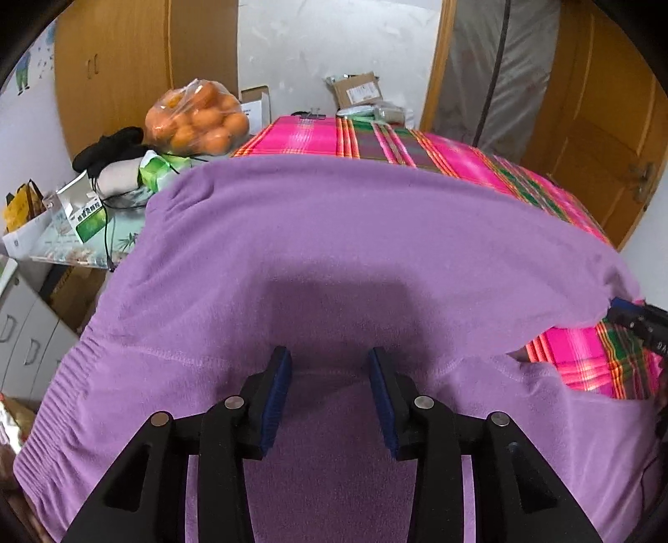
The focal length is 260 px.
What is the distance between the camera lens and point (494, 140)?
1.238 metres

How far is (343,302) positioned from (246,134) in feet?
2.296

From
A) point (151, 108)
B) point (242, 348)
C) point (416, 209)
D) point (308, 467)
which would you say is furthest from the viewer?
point (151, 108)

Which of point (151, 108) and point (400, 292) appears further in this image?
point (151, 108)

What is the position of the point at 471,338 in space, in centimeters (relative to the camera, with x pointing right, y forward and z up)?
(8.4, 13.7, -3.1)

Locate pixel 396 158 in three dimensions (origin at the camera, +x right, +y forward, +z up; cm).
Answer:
(8.8, 31.5, 17.8)

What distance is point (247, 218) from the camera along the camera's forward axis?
7.28 inches

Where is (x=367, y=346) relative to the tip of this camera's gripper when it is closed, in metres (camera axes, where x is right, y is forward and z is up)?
(0.018, 0.000, 0.004)

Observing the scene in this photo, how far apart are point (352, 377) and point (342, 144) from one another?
32.5cm

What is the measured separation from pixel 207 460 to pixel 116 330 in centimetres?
12.0

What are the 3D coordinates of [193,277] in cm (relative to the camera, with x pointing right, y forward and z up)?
(-8.8, 14.6, 0.6)

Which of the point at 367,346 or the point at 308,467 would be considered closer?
the point at 308,467

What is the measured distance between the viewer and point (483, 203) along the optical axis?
241mm

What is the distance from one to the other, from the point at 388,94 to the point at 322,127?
92.3 centimetres

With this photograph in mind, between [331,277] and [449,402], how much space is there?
98mm

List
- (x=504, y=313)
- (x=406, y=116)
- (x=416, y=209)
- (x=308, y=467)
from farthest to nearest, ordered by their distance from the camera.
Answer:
(x=406, y=116) → (x=416, y=209) → (x=504, y=313) → (x=308, y=467)

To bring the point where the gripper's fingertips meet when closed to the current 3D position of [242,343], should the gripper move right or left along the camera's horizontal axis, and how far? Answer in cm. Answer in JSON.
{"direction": "left", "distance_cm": 4.6}

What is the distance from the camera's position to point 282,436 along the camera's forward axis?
0.100 m

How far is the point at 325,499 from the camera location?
8.3cm

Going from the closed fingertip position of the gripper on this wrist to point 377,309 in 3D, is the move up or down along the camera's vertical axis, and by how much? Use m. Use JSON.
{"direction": "up", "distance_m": 0.022}

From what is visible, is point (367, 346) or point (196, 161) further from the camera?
point (196, 161)

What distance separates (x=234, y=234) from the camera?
173mm

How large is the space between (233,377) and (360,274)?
95 millimetres

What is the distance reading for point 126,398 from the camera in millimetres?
91

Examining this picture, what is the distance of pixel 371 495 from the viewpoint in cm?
8.5

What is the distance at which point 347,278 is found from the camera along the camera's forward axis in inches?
6.14

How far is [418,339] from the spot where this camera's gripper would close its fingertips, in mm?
48
